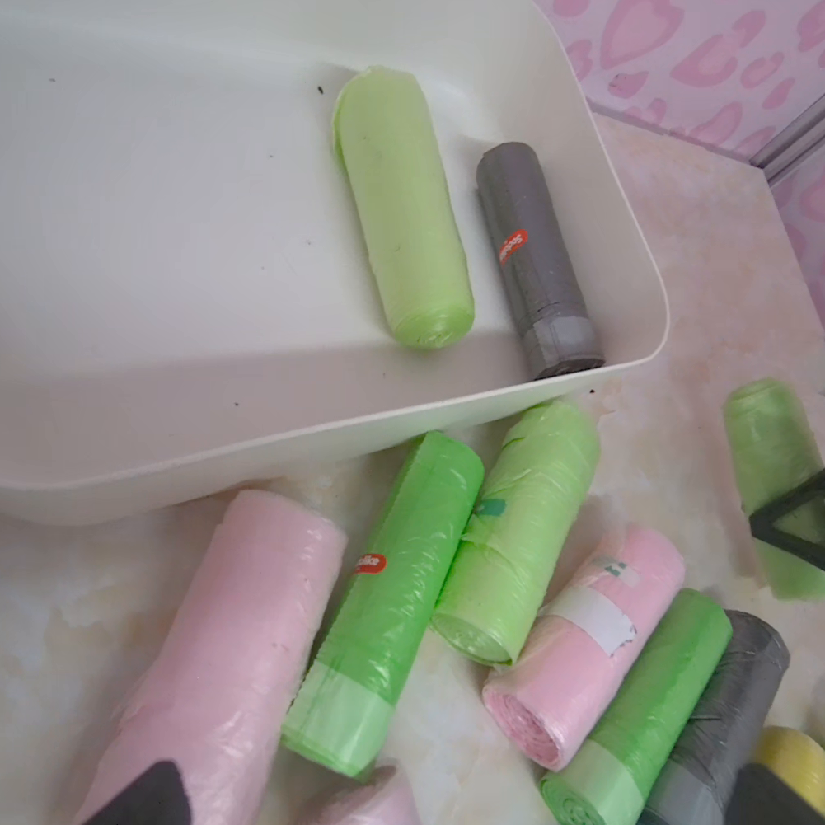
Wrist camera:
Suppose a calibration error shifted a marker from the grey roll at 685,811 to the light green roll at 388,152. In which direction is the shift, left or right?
left
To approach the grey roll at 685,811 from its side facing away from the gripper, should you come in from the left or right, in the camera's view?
right
